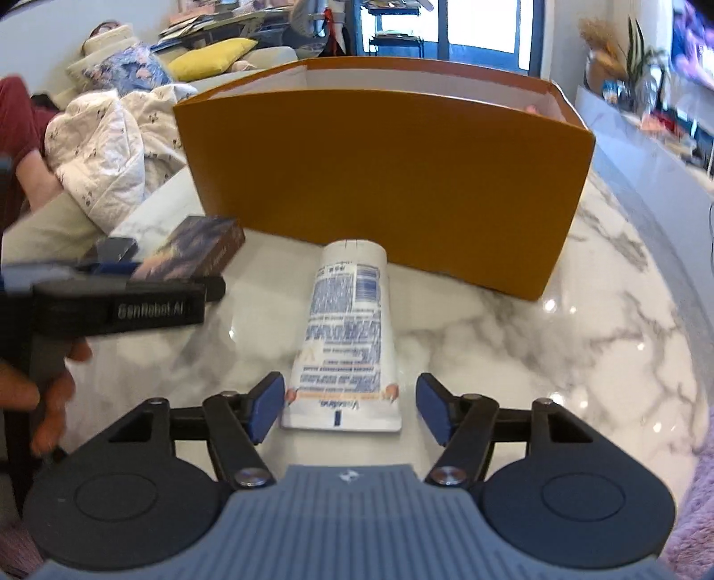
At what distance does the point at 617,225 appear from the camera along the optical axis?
10.41 inches

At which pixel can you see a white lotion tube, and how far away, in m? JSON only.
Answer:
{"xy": [346, 339], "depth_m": 0.169}

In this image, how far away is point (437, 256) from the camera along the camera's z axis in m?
0.211

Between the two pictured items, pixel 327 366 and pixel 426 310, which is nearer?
pixel 327 366

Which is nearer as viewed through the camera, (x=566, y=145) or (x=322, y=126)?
(x=566, y=145)

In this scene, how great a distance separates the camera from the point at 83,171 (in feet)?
1.868

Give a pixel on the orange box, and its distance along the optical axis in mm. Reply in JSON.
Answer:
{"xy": [384, 179], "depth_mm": 187}

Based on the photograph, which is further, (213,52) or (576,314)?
(213,52)

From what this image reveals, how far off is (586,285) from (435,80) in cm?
26.2

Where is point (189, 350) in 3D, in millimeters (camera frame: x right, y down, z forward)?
(-103, 31, 194)

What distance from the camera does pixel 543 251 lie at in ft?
0.572

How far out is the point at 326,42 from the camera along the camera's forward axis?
1.636m

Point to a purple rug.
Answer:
[696,504]

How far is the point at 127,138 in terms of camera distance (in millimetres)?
638

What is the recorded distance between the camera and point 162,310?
0.437 ft

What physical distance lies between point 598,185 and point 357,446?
419 mm

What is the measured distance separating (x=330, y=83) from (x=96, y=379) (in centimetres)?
39.0

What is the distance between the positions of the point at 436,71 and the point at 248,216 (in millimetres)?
253

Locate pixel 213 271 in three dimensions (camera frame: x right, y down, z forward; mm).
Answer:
(-101, -21, 228)

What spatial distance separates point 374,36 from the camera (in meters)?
2.048
